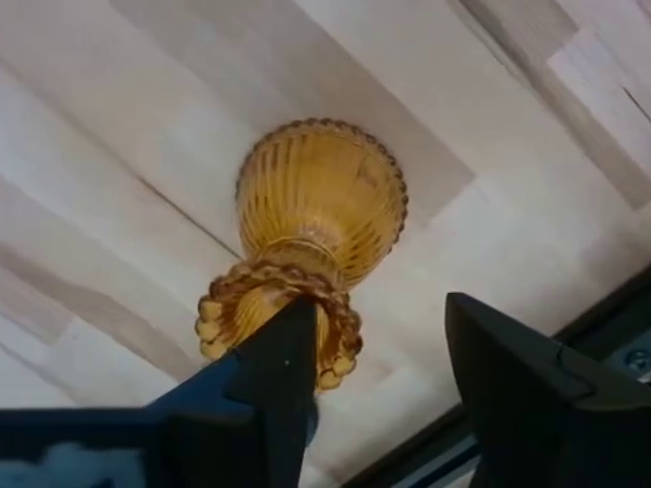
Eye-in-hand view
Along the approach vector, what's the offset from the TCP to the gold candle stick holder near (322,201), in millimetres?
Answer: About 40 millimetres
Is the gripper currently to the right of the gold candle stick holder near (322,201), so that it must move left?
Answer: Yes
